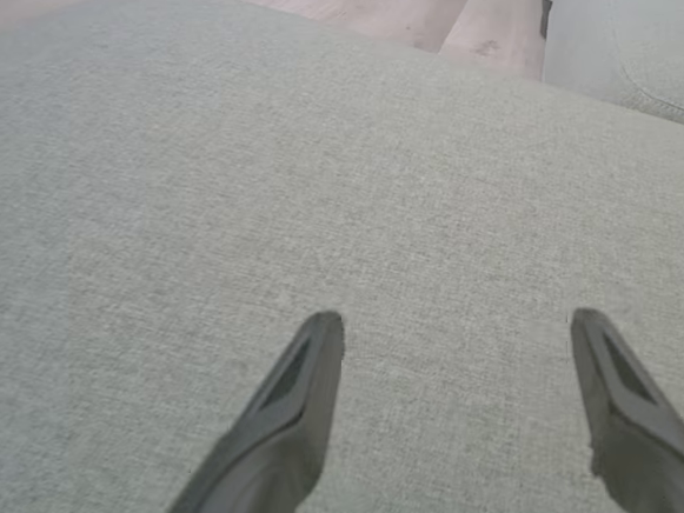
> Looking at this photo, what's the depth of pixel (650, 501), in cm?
Looks like 6.7 centimetres.
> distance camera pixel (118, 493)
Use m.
Roughly 0.167 metres.
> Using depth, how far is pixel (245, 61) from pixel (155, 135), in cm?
Around 10.2 centimetres, point to point.
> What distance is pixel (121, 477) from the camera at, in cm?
17.0 centimetres, roughly.
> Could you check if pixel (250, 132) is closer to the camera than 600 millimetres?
Yep
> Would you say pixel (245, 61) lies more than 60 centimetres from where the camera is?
Nope
